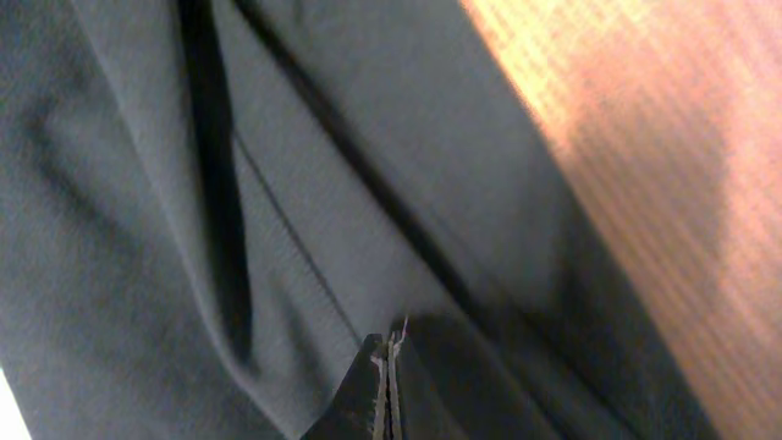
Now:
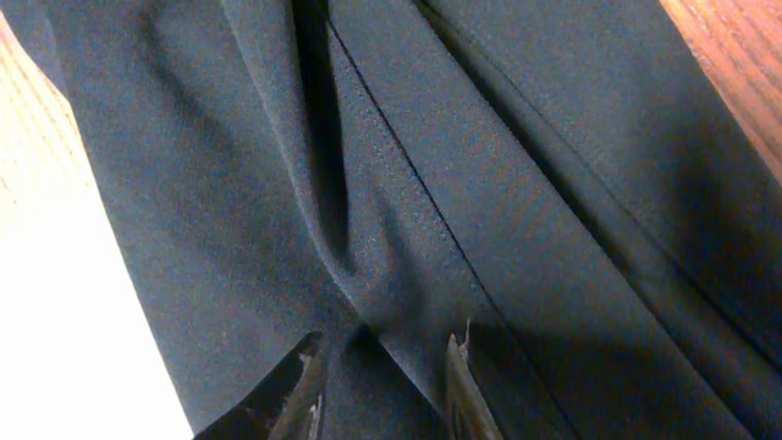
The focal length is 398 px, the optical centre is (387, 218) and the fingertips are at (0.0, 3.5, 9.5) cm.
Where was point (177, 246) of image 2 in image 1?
[69, 358]
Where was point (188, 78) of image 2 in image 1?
[83, 177]
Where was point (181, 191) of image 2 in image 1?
[74, 300]
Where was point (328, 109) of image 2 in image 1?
[230, 210]
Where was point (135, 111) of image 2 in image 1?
[20, 219]
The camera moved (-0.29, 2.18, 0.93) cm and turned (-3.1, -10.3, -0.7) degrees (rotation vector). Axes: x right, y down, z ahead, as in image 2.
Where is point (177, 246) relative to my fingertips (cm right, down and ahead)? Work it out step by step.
Match in image 1: (69, 358)
Lens distortion: small
Corrected for the turn = (69, 358) rotated by (3.1, 10.3, 0.7) degrees = (175, 317)
Parallax in y = 317 - 246 = 71 px
Pixels from centre = 317 - 218 = 99 px
Depth = (focal length × move down - pixels from centre × move ahead) / parallax = (398 × 2.18 - 99 × 0.93) / 71 = (867.64 - 92.07) / 71 = 775.57 / 71 = 10.9 cm
Right of the camera = (x - centre x) × depth / focal length = (177 - 387) × 10.9 / 398 = -5.8 cm
Down from the camera = (y - centre y) × depth / focal length = (246 - 218) × 10.9 / 398 = 0.8 cm
From the fingertips = (right, down, depth) - fingertips = (-5.8, 0.8, 10.9) - (0.0, 3.5, 9.5) = (-5.8, -2.7, 1.4) cm
Between the fingers? no
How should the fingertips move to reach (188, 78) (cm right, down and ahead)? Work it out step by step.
Match in image 1: (83, 177)
Lens distortion: small
Corrected for the turn = (83, 177) rotated by (3.1, 10.3, 0.7) degrees = (183, 158)
Parallax in y = 158 - 78 = 80 px
Pixels from centre = 158 - 218 = -60 px
Depth = (focal length × move down - pixels from centre × move ahead) / parallax = (398 × 2.18 - (-60) × 0.93) / 80 = (867.64 - (-55.8)) / 80 = 923.44 / 80 = 11.5 cm
Right of the camera = (x - centre x) × depth / focal length = (188 - 387) × 11.5 / 398 = -5.8 cm
Down from the camera = (y - centre y) × depth / focal length = (78 - 218) × 11.5 / 398 = -4.0 cm
From the fingertips = (right, down, depth) - fingertips = (-5.8, -4.0, 11.5) - (0.0, 3.5, 9.5) = (-5.8, -7.5, 2.0) cm
Between the fingers? no
